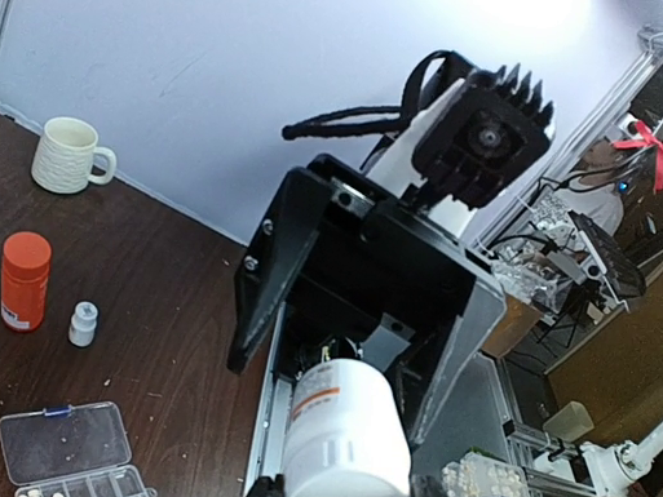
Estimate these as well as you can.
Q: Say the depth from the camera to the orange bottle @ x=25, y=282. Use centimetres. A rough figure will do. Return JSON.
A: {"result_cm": 36}
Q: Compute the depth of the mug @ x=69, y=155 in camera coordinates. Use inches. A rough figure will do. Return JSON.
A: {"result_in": 22}
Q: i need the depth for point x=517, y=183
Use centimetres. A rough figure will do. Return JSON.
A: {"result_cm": 73}
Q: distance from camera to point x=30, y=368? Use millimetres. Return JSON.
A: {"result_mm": 379}
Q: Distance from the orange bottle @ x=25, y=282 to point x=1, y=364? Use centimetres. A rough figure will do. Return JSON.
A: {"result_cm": 10}
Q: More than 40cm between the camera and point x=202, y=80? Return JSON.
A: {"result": true}
